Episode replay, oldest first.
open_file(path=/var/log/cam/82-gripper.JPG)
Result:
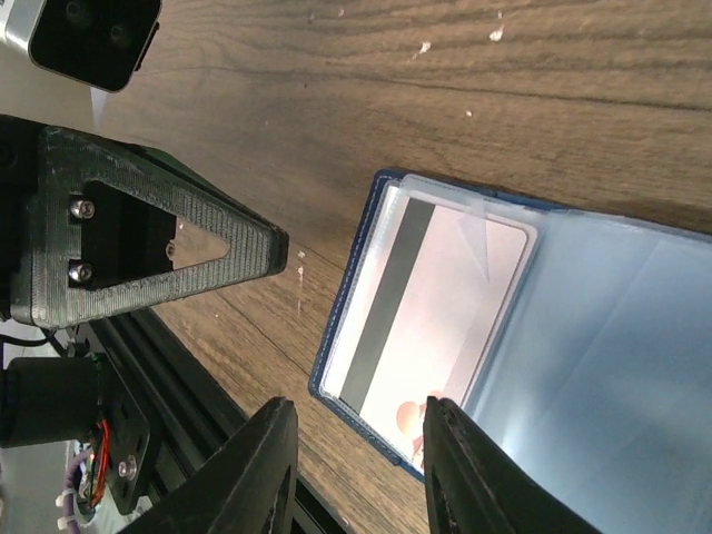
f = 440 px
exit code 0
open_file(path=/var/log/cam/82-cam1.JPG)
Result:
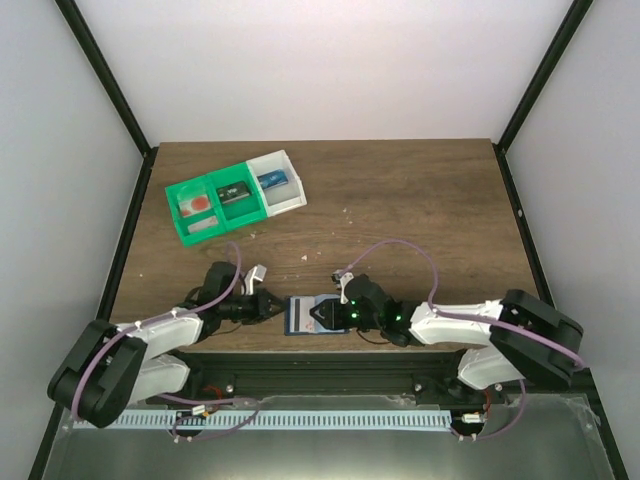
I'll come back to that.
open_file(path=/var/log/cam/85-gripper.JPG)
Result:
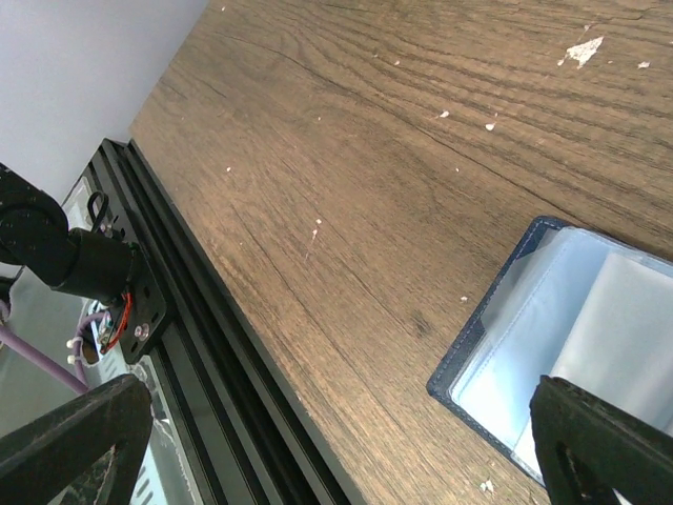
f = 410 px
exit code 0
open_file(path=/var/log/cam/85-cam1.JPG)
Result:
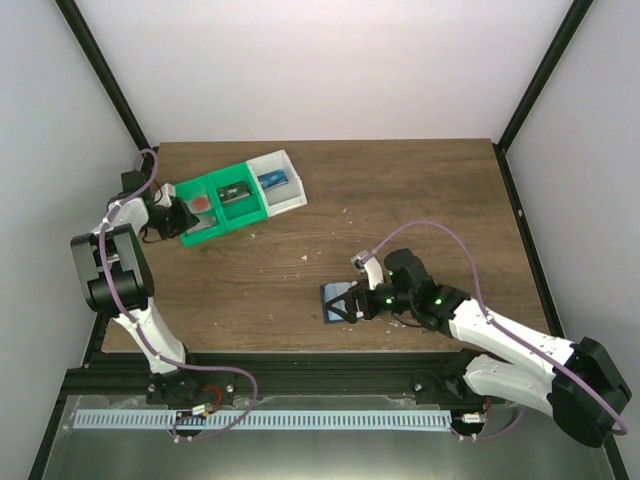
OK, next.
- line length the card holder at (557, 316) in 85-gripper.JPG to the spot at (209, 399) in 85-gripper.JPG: 9.5 inches.
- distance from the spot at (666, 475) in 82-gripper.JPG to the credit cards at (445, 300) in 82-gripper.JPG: 2.9 inches.
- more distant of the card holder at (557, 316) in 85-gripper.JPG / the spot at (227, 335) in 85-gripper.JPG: The spot at (227, 335) in 85-gripper.JPG.
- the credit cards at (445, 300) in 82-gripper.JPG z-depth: 5.9 inches.
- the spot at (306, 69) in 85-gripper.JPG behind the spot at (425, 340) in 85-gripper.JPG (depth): 5.6 inches.
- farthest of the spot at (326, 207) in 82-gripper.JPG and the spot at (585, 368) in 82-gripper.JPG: The spot at (326, 207) in 82-gripper.JPG.
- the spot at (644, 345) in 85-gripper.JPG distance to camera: 6.0 inches.
